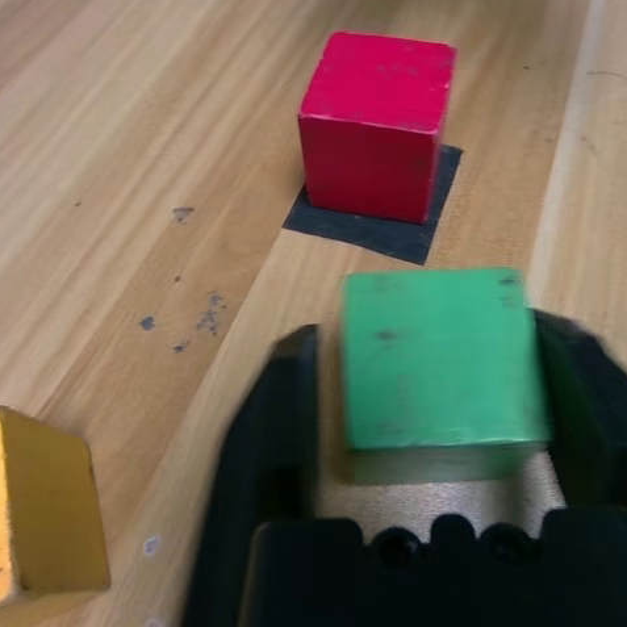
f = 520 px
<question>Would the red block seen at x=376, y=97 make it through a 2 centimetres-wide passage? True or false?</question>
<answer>false</answer>
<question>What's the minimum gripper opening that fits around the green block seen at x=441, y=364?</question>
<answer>approx. 4.2 centimetres</answer>
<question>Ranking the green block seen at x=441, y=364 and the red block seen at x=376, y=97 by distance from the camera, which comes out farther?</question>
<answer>the red block</answer>
